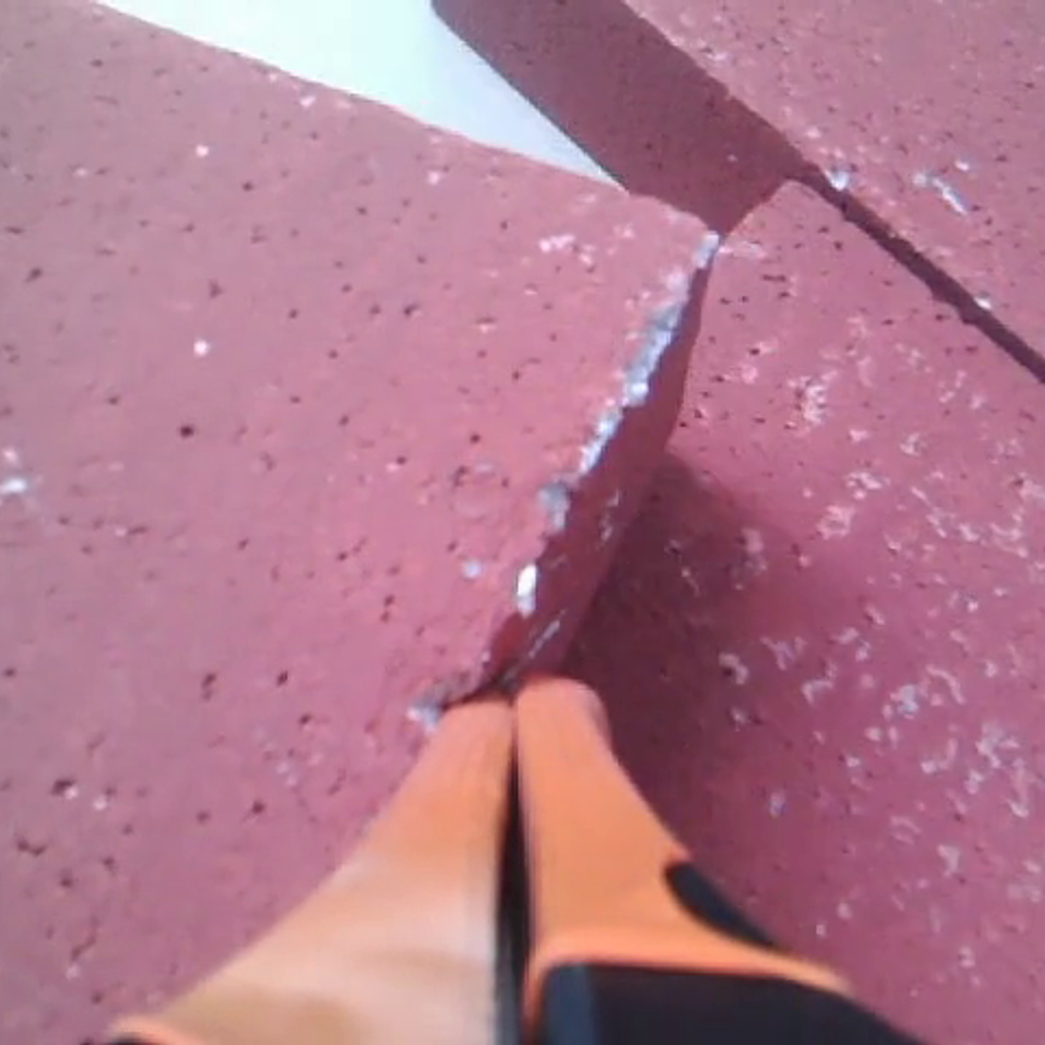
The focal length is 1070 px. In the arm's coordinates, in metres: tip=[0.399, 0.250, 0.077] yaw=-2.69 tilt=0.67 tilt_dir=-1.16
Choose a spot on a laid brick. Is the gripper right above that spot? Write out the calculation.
Laid brick: at (876, 656)
Going straight down, the gripper lands at: (497, 780)
Gap right in the picture ≈ 0.064 m
Gap up in the picture ≈ 0.021 m
Picture right, in the arm's axes = (cos(yaw), sin(yaw)) = (cos(-2.69), sin(-2.69)) = (-0.900, -0.436)
Picture up, in the arm's axes = (-sin(yaw), cos(yaw)) = (0.436, -0.900)
Move = gap right · picture right + gap up · picture up = 0.064 · (-0.900, -0.436) + 0.021 · (0.436, -0.900) = (-0.048, -0.047) m
Target = tip + move = (0.399, 0.250) + (-0.048, -0.047) = (0.351, 0.203) m
Distance to move = √((-0.048)² + (-0.047)²) = 0.067 m
Lined up (within 0.02 m)? 0.067 ≥ 0.02, so no
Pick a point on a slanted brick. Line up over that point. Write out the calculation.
Slanted brick: at (197, 436)
Going straight down, the gripper lands at: (497, 780)
Gap right in the picture ≈ -0.038 m
Gap up in the picture ≈ 0.038 m
Picture right, in the arm's axes = (cos(yaw), sin(yaw)) = (cos(-2.69), sin(-2.69)) = (-0.900, -0.436)
Picture up, in the arm's axes = (-sin(yaw), cos(yaw)) = (0.436, -0.900)
Move = gap right · picture right + gap up · picture up = -0.038 · (-0.900, -0.436) + 0.038 · (0.436, -0.900) = (0.051, -0.018) m
Target = tip + move = (0.399, 0.250) + (0.051, -0.018) = (0.450, 0.232) m
Distance to move = √(0.051² + (-0.018)²) = 0.054 m
Lined up before the move (within 0.02 m)? 0.054 ≥ 0.02, so no
